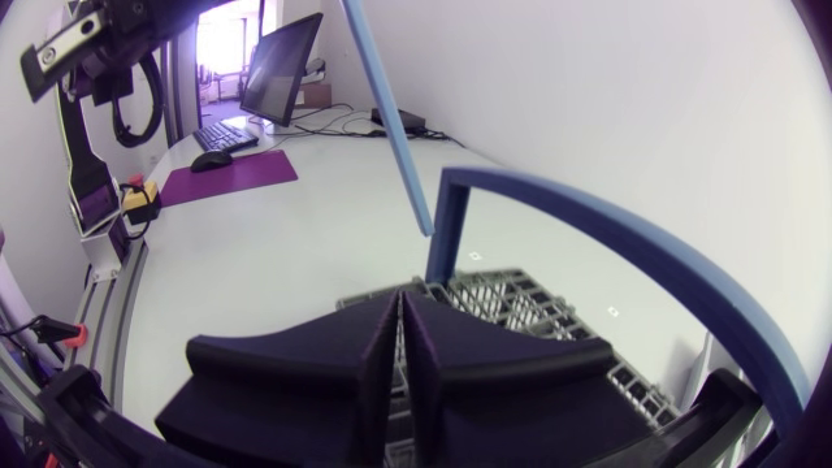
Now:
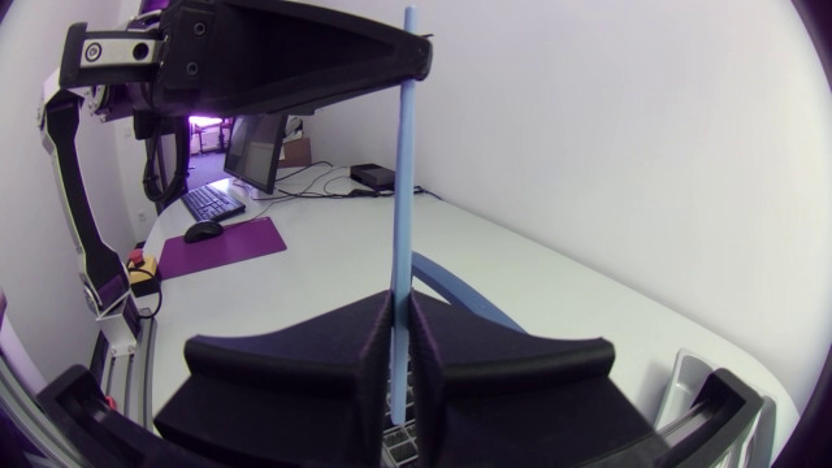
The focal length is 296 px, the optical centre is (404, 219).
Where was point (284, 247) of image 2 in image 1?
[295, 177]
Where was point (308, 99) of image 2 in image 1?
moved
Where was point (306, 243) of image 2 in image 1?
[318, 177]
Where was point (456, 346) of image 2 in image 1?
on the gripper
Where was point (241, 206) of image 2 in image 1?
[254, 138]
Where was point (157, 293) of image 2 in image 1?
[154, 220]
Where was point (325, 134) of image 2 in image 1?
[348, 80]
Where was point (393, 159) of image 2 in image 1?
[415, 106]
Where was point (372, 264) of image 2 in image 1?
[387, 201]
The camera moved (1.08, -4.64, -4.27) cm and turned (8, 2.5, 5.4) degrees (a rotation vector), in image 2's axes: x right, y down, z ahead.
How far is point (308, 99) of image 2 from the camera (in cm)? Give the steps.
In image 1: it moved, so can't triangulate
Depth ≈ 8.8 cm
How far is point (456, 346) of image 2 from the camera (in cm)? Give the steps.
In image 1: it moves with the camera, so can't triangulate
Depth ≈ 5.1 cm
